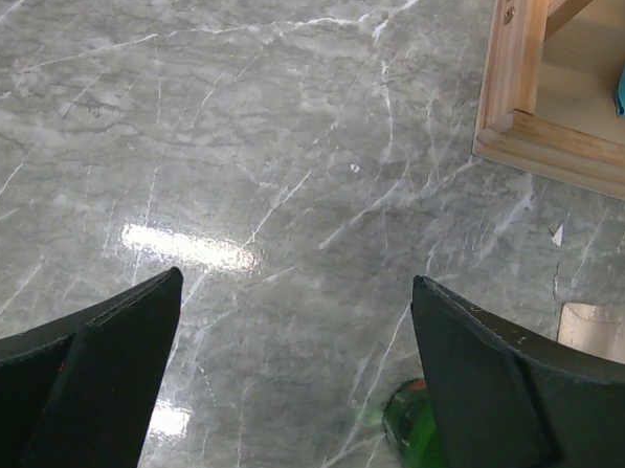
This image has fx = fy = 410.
**Question:** Roughly how far is pixel (462, 292) from pixel (375, 267) in the actual scene?
A. 4.9cm
B. 7.1cm
**Answer:** B. 7.1cm

**Question:** Of pixel (335, 117) and pixel (485, 447), which has the smaller depth?
A. pixel (335, 117)
B. pixel (485, 447)
**Answer:** B. pixel (485, 447)

**Question:** What is the depth value of pixel (602, 418)?
A. 5.2cm
B. 9.3cm
**Answer:** A. 5.2cm

**Question:** Guess how far pixel (375, 267) is from the lens.
A. 15.0cm
B. 30.2cm
C. 3.7cm
D. 7.4cm
**Answer:** B. 30.2cm

**Question:** Find the depth of pixel (76, 378).
A. 2.2cm
B. 16.7cm
C. 8.4cm
D. 4.3cm
**Answer:** C. 8.4cm

